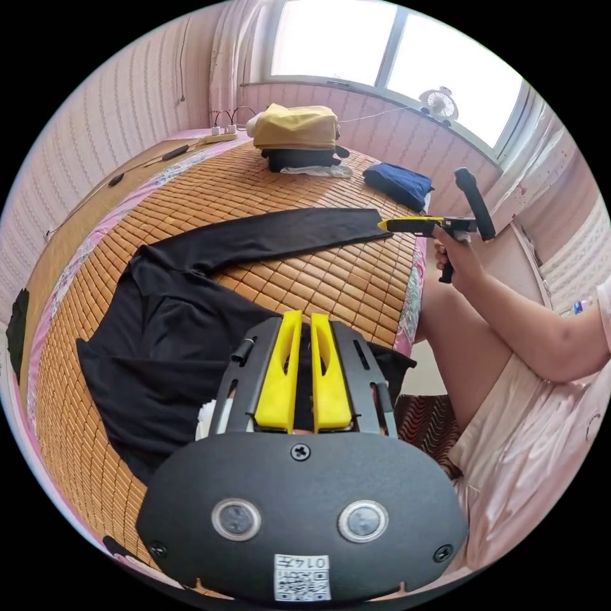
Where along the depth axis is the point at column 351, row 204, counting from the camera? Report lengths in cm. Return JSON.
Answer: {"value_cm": 40.8}
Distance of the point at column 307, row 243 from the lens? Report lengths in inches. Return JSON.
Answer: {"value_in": 12.6}
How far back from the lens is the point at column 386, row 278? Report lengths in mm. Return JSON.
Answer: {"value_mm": 323}
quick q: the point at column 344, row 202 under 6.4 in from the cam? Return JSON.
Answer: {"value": false}
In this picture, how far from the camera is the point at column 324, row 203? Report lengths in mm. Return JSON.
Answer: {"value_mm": 392}
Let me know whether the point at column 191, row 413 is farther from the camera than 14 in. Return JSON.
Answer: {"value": false}
